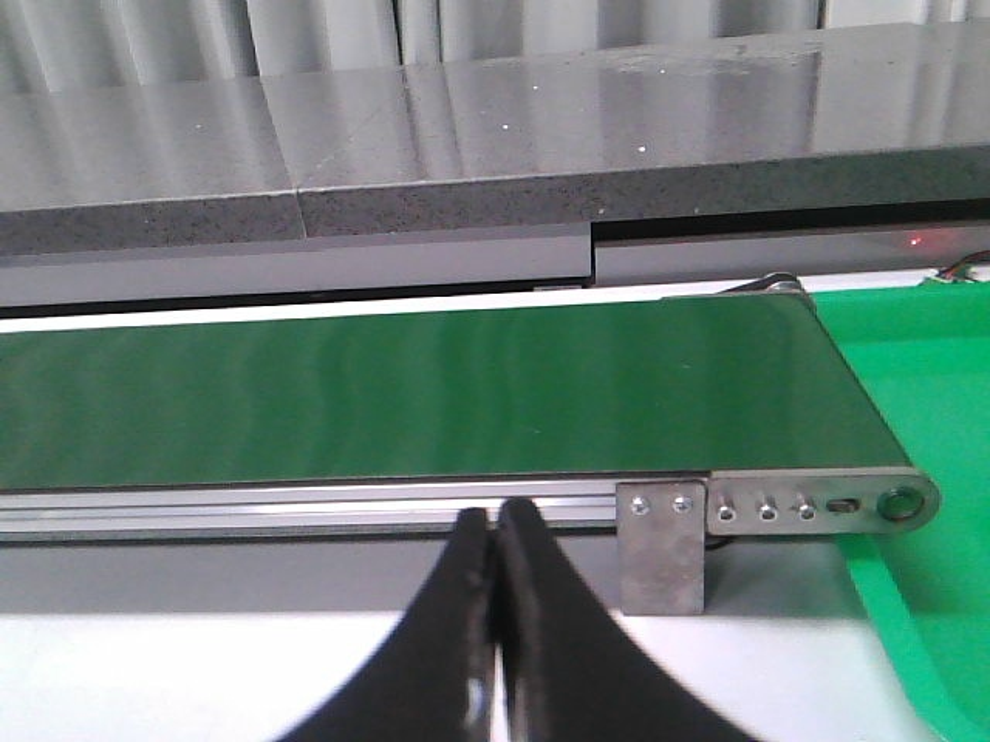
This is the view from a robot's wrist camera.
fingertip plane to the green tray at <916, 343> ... 33.6 centimeters
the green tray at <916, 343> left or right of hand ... Right
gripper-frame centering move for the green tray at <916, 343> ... 25.7 centimeters to the right, then 8.6 centimeters down
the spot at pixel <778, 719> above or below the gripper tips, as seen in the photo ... Below
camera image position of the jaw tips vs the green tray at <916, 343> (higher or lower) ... Lower
